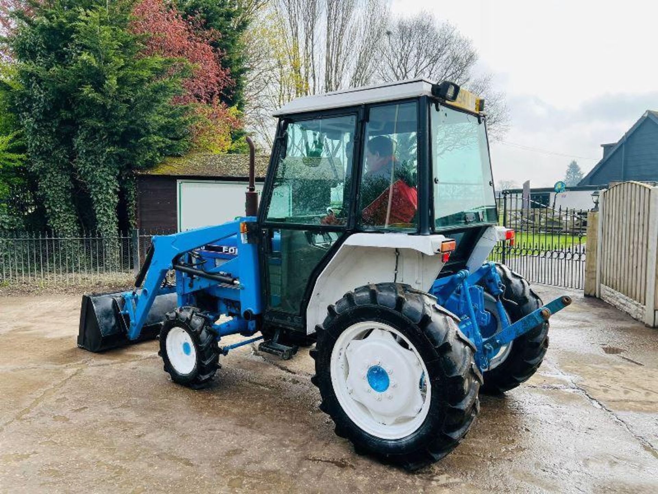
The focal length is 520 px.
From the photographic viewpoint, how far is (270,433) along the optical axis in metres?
3.74

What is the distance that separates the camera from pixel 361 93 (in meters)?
3.56

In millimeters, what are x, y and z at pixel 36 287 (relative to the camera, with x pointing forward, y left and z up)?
(9844, 5562, -773)

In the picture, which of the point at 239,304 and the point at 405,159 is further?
the point at 239,304

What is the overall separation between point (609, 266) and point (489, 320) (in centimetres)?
519

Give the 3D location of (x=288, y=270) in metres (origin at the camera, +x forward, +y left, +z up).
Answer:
(4.09, 0.32, -0.18)

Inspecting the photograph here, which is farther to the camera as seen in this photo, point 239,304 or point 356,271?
point 239,304

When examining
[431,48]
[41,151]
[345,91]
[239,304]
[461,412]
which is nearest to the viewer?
[461,412]

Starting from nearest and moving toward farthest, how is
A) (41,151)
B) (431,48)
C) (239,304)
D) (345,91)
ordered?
1. (345,91)
2. (239,304)
3. (41,151)
4. (431,48)

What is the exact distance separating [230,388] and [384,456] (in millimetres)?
1874

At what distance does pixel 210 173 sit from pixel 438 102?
9867 millimetres

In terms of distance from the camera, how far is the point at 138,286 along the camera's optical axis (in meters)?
5.58

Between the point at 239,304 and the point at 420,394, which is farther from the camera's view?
the point at 239,304

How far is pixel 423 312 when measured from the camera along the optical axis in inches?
121

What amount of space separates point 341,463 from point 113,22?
38.1ft

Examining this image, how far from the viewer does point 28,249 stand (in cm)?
1040

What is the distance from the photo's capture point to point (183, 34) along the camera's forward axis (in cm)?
1580

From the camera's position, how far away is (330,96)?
375cm

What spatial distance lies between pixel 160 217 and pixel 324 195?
9439 mm

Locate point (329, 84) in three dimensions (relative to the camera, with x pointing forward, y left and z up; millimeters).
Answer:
(22656, -38, 7095)

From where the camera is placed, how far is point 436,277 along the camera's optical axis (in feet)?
11.5

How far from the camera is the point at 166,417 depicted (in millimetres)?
4031

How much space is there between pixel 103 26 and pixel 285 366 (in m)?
9.30
